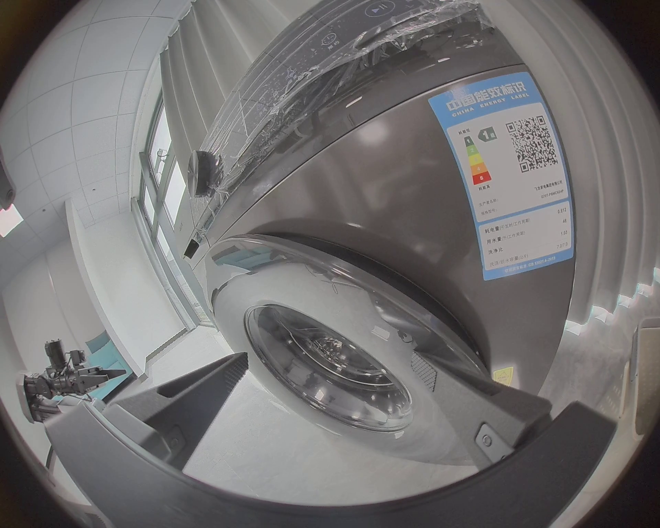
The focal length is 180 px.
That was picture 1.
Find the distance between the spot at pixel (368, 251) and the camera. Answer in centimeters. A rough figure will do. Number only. 12
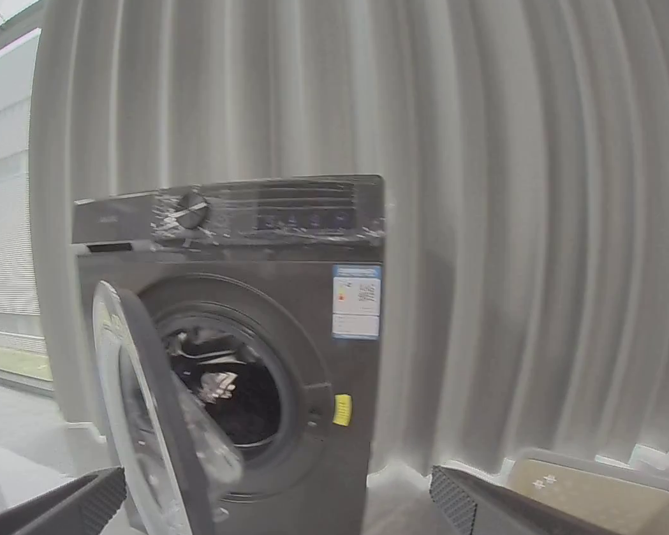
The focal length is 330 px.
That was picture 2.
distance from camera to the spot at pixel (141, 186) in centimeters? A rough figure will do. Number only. 93
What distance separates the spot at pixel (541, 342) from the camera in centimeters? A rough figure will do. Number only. 90
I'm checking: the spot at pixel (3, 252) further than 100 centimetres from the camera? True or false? True.
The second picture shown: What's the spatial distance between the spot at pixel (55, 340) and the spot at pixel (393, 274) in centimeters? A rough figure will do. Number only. 126
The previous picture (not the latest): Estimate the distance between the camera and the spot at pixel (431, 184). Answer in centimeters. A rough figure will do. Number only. 8
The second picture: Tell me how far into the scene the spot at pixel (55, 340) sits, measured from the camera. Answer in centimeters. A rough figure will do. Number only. 98
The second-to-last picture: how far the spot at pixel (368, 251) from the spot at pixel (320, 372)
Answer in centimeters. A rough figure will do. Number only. 36
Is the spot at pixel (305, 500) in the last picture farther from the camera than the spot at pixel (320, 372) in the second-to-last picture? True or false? True.
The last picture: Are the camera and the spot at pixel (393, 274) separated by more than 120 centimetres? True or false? False.
